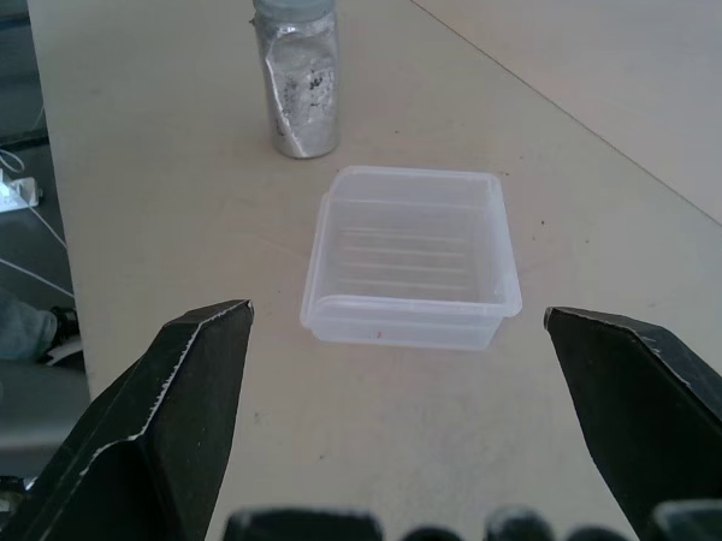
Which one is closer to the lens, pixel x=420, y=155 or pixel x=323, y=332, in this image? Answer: The nearer one is pixel x=323, y=332.
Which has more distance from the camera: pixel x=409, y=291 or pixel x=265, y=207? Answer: Pixel x=265, y=207 is more distant.
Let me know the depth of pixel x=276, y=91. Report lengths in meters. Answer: Around 0.317m.
